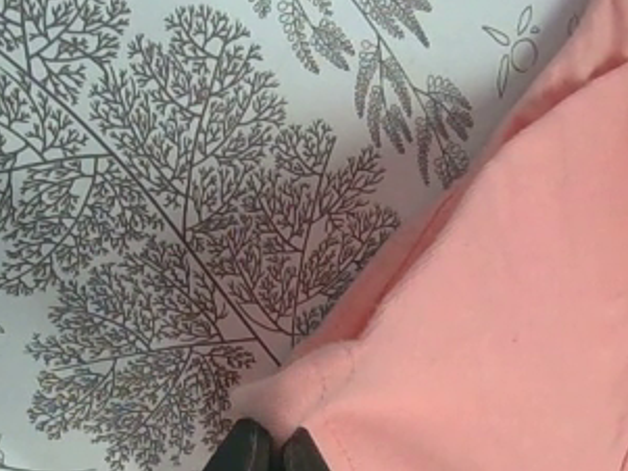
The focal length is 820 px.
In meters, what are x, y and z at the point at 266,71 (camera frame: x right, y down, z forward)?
(-0.011, -0.037, 0.193)

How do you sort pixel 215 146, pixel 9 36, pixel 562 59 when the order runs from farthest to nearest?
1. pixel 562 59
2. pixel 215 146
3. pixel 9 36

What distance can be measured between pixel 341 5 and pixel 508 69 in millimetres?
51

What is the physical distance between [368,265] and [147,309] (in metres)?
0.058

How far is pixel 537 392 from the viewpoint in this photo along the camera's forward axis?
24.7 cm

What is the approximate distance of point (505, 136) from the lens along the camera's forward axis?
21.3 centimetres

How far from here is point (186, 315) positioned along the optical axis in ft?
0.666

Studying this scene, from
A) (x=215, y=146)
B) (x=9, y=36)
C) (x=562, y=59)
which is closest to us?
(x=9, y=36)

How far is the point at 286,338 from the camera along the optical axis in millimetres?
217

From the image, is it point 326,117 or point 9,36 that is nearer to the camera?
point 9,36

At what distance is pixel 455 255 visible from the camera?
0.689 ft

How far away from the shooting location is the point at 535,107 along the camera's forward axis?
0.706ft

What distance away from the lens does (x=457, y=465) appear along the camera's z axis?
0.771ft

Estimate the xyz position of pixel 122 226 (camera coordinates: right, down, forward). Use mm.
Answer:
(-44, -2, 189)

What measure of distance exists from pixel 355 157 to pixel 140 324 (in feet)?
0.221

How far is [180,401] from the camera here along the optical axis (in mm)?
209

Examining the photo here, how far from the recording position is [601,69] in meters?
0.220

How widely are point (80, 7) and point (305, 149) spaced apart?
0.061 m

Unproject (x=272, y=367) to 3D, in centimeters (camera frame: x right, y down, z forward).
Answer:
(-1.1, 3.6, 21.8)

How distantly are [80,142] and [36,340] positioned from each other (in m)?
0.048

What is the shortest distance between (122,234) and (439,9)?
0.304ft

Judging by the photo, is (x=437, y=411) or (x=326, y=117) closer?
(x=326, y=117)

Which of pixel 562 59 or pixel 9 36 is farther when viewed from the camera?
pixel 562 59
